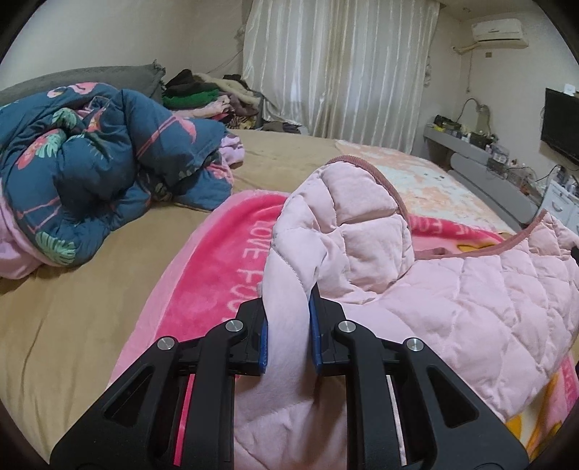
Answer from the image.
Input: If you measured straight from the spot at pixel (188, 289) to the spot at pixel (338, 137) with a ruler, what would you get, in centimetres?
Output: Approx. 248.1 cm.
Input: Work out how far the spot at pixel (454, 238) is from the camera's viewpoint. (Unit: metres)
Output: Approx. 0.474 m.
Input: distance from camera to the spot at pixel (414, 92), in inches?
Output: Approx. 76.4 in.
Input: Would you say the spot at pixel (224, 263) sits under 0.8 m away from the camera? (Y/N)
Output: Y.
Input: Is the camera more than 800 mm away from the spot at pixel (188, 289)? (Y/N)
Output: N.
